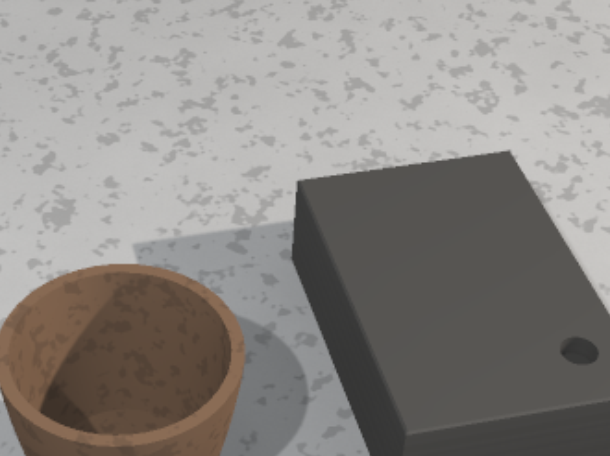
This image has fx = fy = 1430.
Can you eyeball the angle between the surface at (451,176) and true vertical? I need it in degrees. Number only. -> 90
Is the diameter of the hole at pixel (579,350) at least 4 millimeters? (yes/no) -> Yes
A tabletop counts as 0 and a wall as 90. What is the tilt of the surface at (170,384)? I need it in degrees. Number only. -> 78
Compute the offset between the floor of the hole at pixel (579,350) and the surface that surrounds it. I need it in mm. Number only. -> 5
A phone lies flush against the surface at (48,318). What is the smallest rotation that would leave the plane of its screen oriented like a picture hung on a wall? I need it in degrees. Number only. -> 7
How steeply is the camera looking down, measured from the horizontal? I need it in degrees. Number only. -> 42
